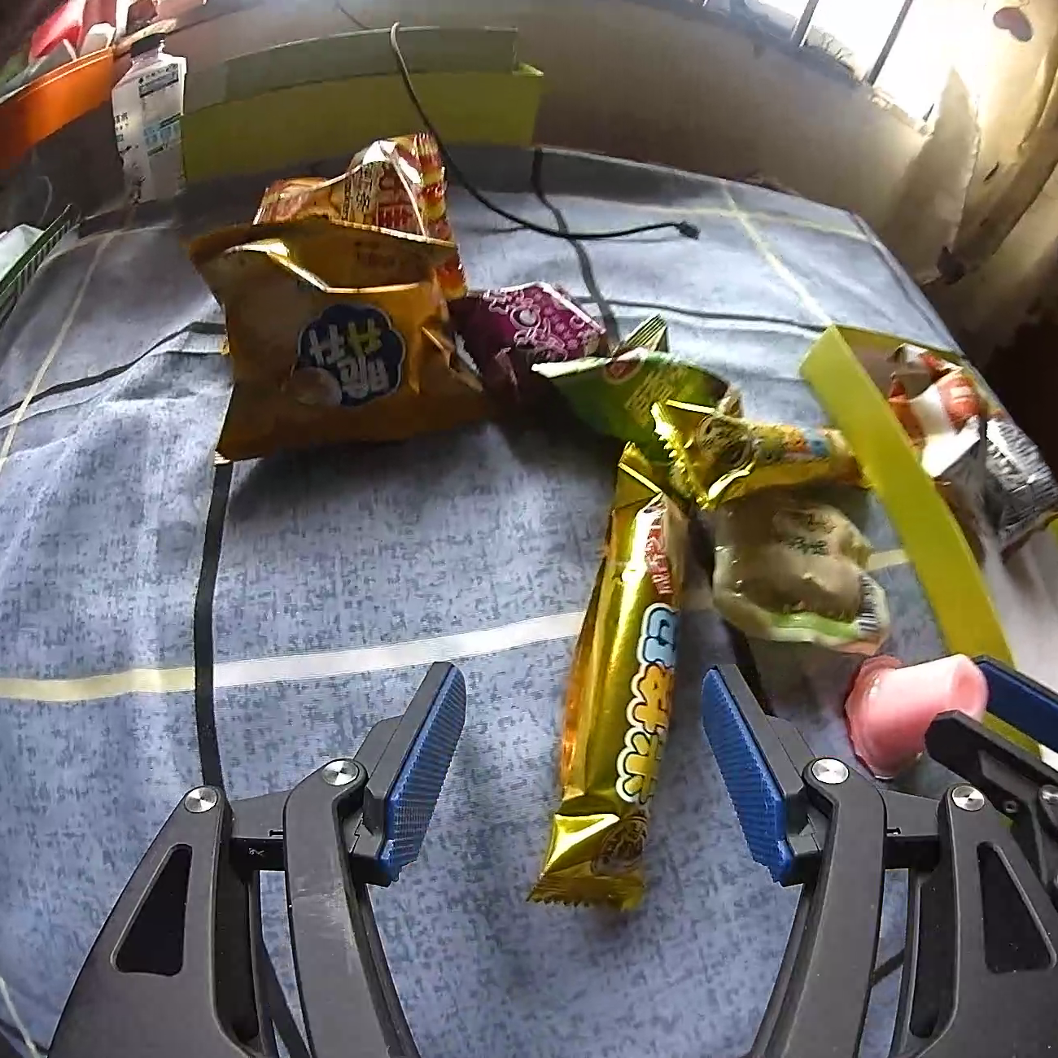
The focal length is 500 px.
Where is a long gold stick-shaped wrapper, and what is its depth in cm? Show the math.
Location: (621, 677)
Edges: (571, 670), (672, 688)
Apparent span = √((672 - 571)² + (688 - 670)²) = 103 px
Actual span ≈ 2.7 cm
Depth = focal length × actual span / apparent span = 500 × 2.7 / 103 = 13.1 cm
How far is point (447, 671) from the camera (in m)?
0.11
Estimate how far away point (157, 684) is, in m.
0.10
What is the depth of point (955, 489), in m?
0.18
